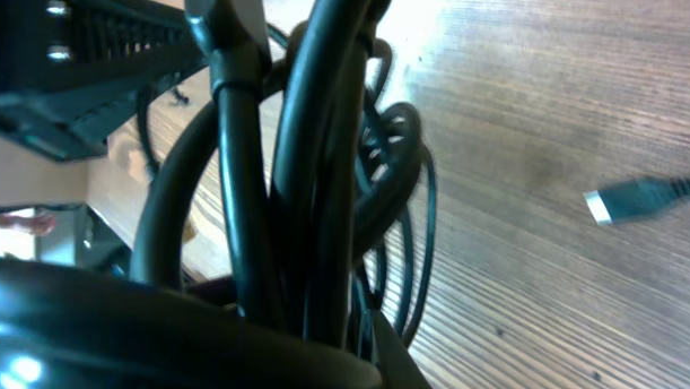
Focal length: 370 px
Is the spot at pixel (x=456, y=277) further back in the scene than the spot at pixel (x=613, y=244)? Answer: yes
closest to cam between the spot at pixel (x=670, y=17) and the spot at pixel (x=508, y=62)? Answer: the spot at pixel (x=670, y=17)
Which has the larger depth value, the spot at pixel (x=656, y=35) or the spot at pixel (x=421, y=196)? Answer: the spot at pixel (x=421, y=196)
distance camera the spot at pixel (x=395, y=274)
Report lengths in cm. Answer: 33.5 cm
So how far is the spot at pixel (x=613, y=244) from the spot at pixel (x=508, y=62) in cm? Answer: 14.0 cm
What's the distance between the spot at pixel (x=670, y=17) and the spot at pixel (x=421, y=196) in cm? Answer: 18.8 cm
